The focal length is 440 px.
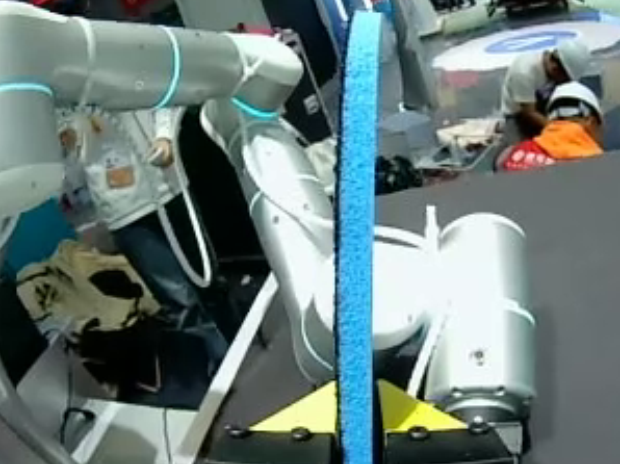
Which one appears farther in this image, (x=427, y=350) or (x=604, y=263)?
(x=604, y=263)

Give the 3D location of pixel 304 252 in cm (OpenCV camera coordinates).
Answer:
(-0.6, 2.2, 47.7)

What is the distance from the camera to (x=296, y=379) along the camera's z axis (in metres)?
0.567

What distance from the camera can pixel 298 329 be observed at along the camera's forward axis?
17.94 inches

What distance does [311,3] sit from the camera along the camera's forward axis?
225.25 inches

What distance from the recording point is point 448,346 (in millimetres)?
340

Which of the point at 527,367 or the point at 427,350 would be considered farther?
the point at 427,350

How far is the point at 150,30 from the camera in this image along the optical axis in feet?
1.394

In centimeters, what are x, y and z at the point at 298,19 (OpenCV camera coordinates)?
(-20.0, -281.4, 539.3)

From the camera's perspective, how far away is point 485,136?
8.854 ft

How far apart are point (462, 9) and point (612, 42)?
3.735m

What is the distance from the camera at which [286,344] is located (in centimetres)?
64.0

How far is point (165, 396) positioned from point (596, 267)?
1.866 meters

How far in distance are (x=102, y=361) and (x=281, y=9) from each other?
186.12 inches

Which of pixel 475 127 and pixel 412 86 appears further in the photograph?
pixel 412 86

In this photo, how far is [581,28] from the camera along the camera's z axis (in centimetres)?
453.3

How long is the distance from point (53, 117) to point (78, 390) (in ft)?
3.234

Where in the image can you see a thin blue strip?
[360,371]
